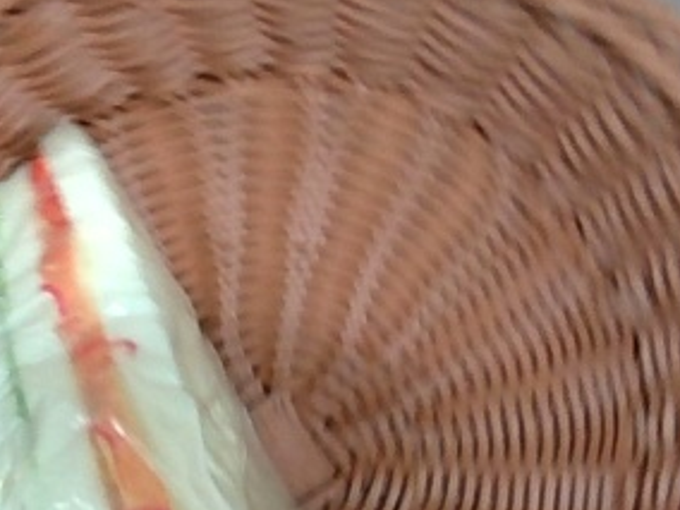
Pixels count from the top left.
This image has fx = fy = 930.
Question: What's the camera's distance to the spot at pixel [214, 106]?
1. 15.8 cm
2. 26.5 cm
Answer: 2

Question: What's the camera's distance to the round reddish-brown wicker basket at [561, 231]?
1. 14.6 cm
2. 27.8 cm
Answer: 2

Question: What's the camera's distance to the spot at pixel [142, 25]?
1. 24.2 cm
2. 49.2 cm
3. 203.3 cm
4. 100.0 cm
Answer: 1

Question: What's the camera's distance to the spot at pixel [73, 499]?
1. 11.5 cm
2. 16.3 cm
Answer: 2

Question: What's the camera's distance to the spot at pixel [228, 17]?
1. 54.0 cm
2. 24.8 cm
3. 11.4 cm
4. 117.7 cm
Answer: 2

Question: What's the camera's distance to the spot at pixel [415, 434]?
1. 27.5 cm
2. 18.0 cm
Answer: 1

